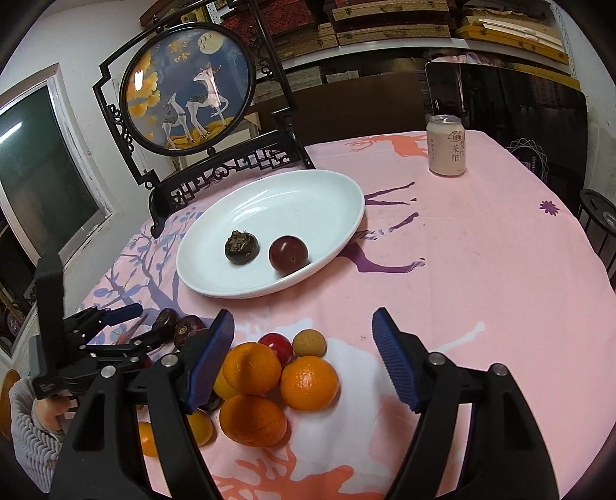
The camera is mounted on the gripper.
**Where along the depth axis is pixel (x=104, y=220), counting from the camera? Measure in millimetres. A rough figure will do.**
1004 millimetres

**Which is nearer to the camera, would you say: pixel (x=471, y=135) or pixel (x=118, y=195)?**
Pixel (x=471, y=135)

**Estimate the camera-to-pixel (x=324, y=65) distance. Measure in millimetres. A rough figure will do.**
890 millimetres

